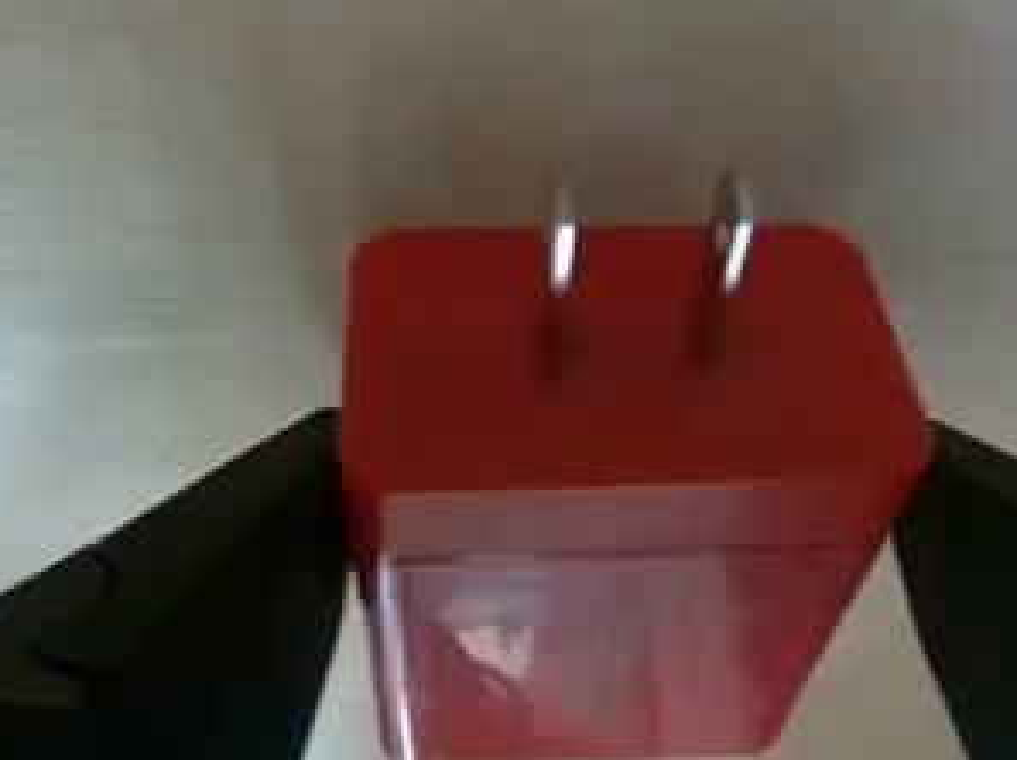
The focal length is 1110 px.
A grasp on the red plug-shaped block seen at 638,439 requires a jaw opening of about 46 mm.
